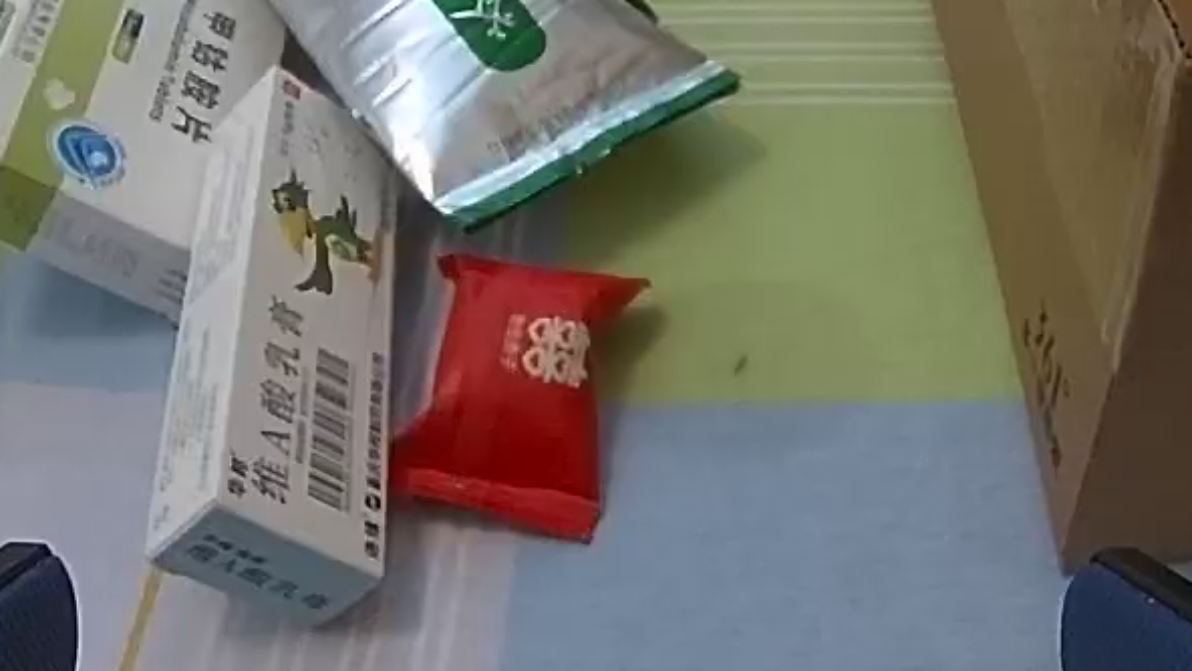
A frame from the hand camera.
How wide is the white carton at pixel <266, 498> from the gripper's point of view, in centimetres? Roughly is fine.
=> 4
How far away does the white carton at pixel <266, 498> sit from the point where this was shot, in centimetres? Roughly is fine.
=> 27
